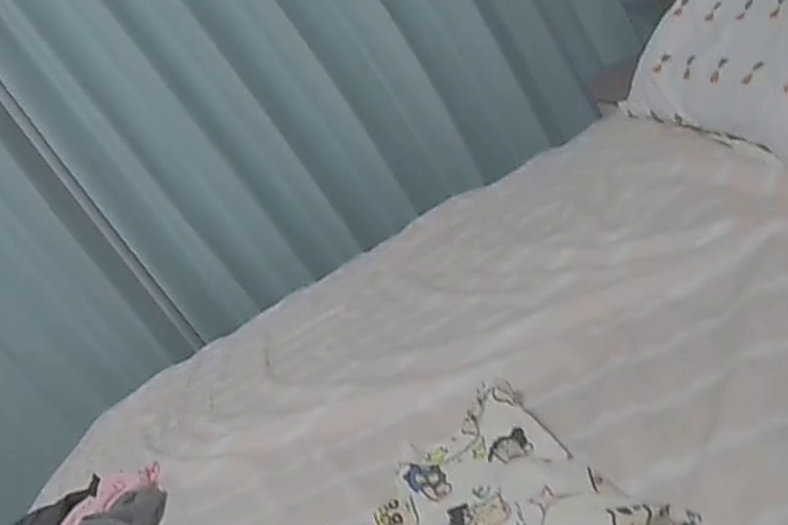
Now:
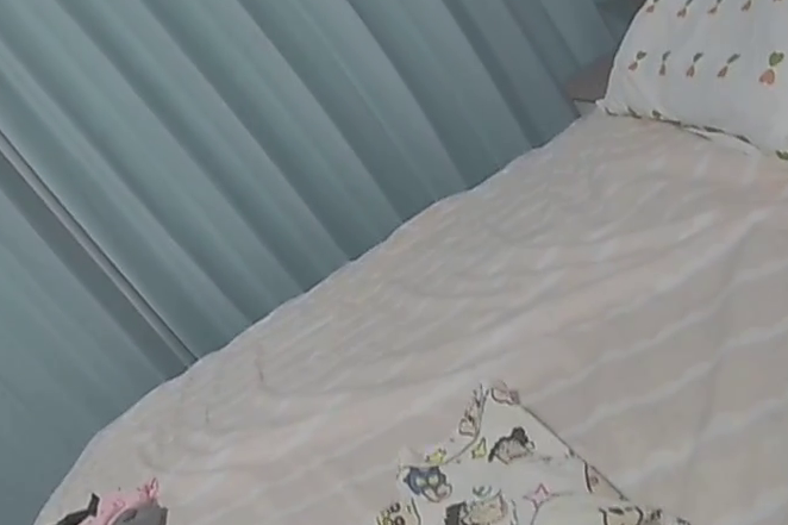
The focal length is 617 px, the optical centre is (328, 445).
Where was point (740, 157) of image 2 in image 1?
[761, 167]
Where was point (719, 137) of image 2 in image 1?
[740, 145]
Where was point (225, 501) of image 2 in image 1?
[224, 489]
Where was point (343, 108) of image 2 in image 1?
[362, 98]
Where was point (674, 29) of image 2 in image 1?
[700, 33]
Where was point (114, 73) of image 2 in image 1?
[134, 52]
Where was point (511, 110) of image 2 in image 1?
[532, 107]
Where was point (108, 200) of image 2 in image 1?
[123, 180]
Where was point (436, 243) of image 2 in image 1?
[449, 238]
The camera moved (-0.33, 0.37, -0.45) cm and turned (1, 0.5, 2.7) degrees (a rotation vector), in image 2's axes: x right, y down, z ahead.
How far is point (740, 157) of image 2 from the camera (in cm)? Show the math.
Match in image 1: (761, 167)
Lens distortion: too large to triangulate
Depth ≈ 62.1 cm
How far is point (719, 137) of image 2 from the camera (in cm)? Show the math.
Match in image 1: (740, 145)
Lens distortion: too large to triangulate
Depth ≈ 69.8 cm
